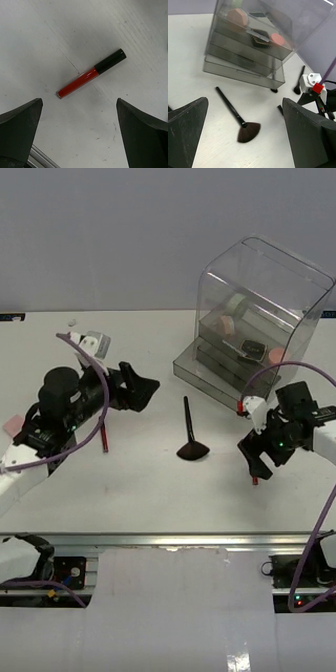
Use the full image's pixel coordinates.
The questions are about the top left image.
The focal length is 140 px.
Operator: How big is the gap between the gripper tips and the lip-gloss tube @ <89, 74> in centimeters? Leave out the unit.
Robot: 4.4
